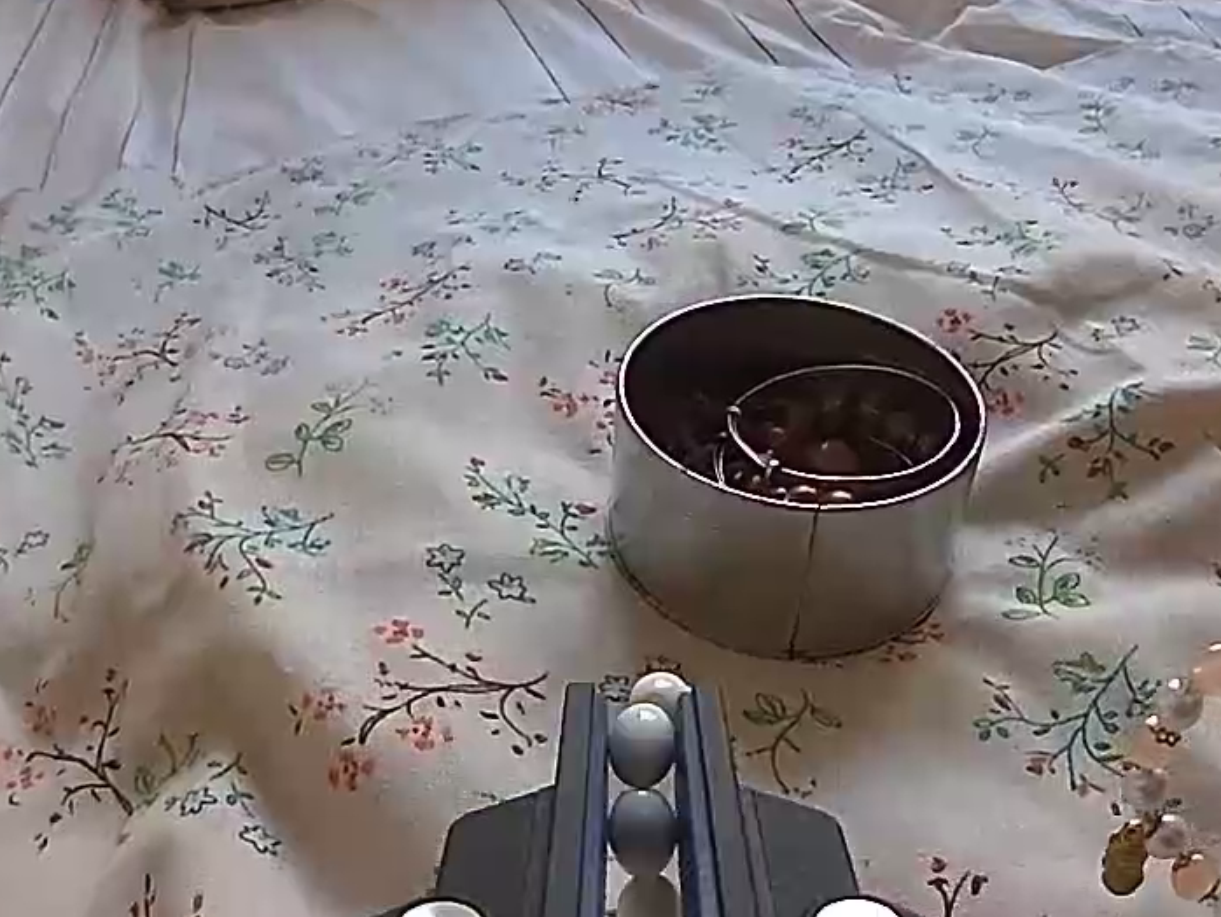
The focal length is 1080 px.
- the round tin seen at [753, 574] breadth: 9 centimeters.
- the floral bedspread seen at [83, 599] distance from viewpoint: 28 centimeters.
